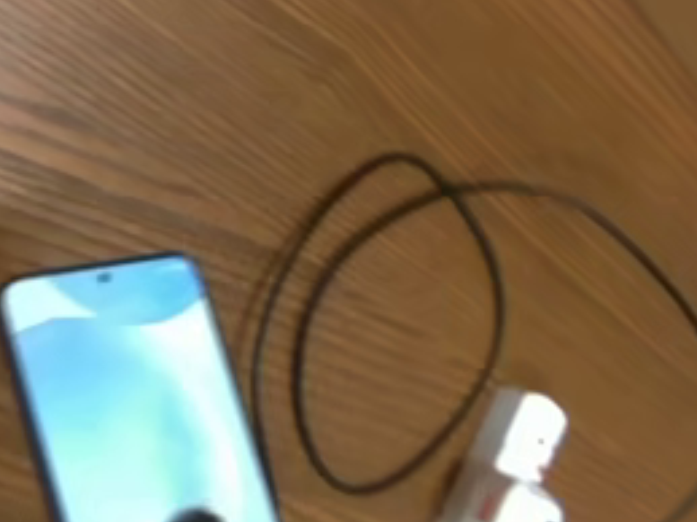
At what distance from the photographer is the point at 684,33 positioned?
643mm

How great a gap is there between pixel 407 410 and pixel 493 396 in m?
0.082

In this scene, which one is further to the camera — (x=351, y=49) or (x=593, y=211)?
(x=593, y=211)

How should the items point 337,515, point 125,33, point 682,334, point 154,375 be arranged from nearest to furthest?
point 154,375 < point 125,33 < point 337,515 < point 682,334

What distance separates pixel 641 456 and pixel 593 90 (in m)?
0.324

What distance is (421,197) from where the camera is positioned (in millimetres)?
531

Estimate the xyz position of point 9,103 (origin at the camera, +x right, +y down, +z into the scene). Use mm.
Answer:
(-141, -67, 354)

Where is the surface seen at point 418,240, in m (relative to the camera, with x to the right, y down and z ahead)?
(0.039, -0.011, 0.537)

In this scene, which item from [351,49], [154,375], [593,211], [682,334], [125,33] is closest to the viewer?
[154,375]

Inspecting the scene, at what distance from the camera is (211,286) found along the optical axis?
441mm

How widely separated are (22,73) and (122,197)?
7.2 cm

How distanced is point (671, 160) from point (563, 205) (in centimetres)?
12.3

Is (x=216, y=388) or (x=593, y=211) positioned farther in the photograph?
(x=593, y=211)

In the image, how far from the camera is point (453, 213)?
55.3cm

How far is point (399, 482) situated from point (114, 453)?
348mm

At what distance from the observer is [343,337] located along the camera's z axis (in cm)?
51.2

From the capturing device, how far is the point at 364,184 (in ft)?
1.637

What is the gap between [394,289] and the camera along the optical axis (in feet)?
1.743

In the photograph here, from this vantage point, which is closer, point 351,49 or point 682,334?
point 351,49

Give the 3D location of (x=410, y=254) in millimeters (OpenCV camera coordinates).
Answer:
(34, -3, 534)

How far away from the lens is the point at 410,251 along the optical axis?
0.534 meters

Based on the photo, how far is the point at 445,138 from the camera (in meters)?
0.536

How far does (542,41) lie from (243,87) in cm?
22.4
